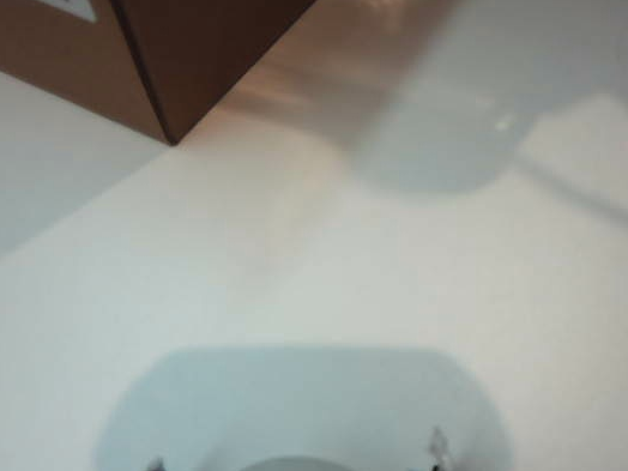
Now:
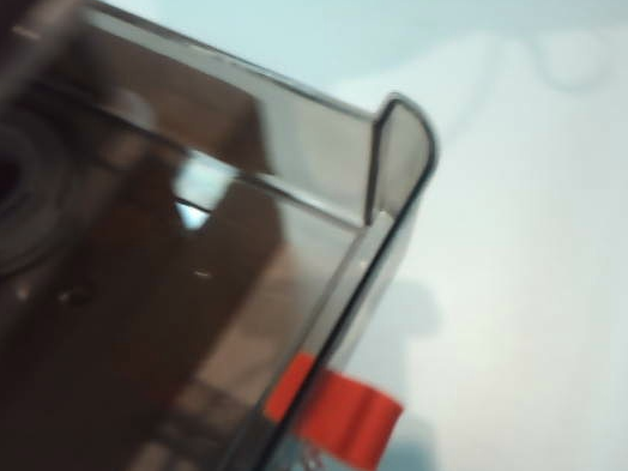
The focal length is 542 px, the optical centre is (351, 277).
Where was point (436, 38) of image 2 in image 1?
out of view
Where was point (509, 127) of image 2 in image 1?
out of view
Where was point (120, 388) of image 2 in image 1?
out of view
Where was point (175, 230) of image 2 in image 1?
out of view
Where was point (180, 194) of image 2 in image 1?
out of view
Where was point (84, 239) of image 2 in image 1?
out of view
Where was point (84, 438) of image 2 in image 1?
out of view
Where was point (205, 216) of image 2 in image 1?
out of view
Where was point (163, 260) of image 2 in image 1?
out of view
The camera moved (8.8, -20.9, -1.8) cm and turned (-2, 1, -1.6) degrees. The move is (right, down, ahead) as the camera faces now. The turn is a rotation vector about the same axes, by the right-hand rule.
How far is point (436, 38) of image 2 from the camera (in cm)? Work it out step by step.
Same point in image 1: out of view, so can't triangulate
Depth by eye ≈ 33.3 cm
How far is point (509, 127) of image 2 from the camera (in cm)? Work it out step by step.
Same point in image 1: out of view, so can't triangulate
Depth by eye ≈ 30.2 cm
